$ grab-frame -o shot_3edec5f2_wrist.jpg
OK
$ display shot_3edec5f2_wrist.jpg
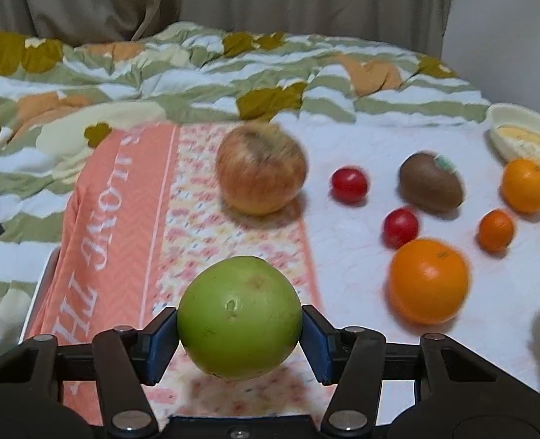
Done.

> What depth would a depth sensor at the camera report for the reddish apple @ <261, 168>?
255 mm
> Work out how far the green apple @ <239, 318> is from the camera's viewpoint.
125 mm
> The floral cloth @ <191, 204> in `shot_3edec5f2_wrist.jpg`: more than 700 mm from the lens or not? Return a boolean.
False
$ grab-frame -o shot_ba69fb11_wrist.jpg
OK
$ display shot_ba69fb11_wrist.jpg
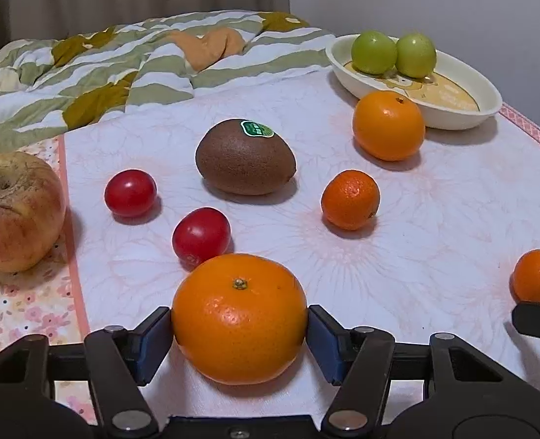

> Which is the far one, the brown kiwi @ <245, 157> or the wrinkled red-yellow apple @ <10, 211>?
The brown kiwi
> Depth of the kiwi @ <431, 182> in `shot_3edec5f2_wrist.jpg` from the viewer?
292 mm
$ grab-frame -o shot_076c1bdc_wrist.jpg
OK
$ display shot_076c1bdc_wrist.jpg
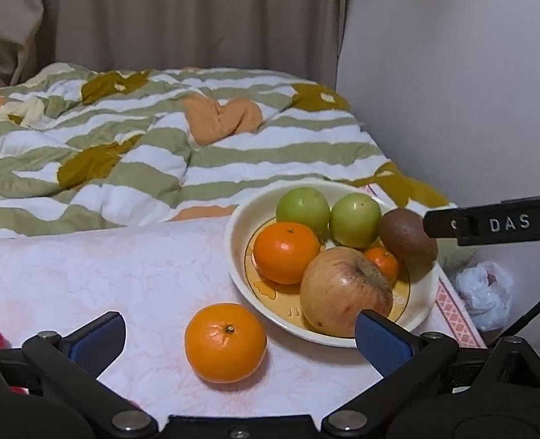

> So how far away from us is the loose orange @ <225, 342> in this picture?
234 mm
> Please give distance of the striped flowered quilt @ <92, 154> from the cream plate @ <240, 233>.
539 mm
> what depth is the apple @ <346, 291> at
248 mm
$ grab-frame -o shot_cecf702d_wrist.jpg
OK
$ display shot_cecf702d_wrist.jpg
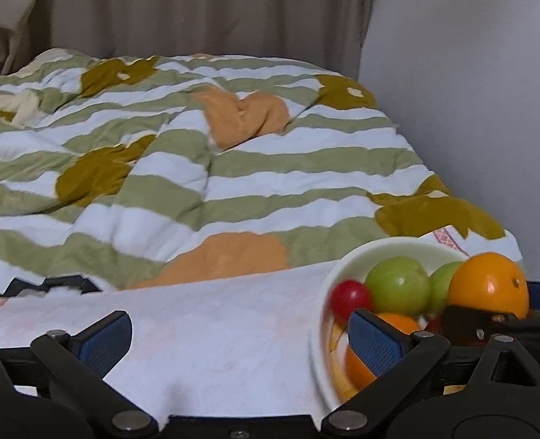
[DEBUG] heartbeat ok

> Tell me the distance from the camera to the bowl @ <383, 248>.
296 mm
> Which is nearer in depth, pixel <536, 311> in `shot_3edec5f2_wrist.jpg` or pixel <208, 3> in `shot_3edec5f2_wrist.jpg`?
Pixel <536, 311> in `shot_3edec5f2_wrist.jpg`
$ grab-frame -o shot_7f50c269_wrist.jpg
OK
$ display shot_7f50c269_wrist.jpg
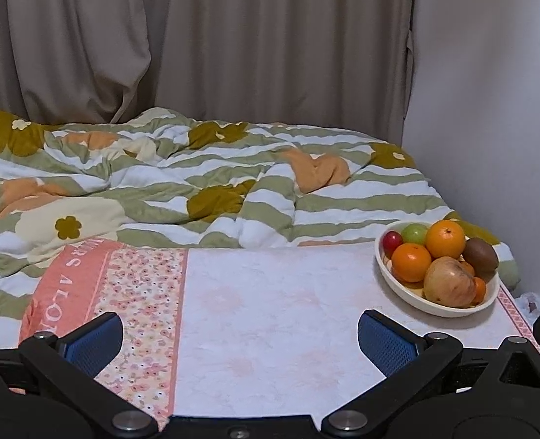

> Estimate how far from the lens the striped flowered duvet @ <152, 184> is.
986 mm
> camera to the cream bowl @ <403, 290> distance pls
434 mm
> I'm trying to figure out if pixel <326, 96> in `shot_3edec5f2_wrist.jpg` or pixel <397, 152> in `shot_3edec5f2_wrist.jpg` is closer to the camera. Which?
Pixel <397, 152> in `shot_3edec5f2_wrist.jpg`
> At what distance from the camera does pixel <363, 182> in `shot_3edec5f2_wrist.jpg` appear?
302 mm
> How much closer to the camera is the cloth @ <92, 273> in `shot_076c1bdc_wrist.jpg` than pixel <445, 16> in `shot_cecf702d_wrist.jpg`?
488 mm
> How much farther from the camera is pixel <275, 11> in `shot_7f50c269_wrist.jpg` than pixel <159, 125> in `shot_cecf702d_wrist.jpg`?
578 mm
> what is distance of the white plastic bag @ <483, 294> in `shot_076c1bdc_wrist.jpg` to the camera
712 mm
